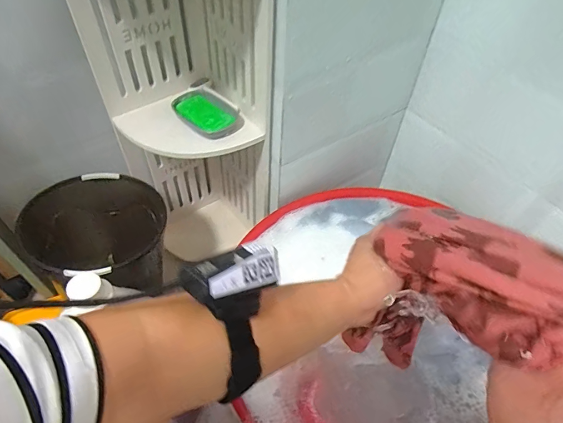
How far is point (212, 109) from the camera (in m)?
0.648
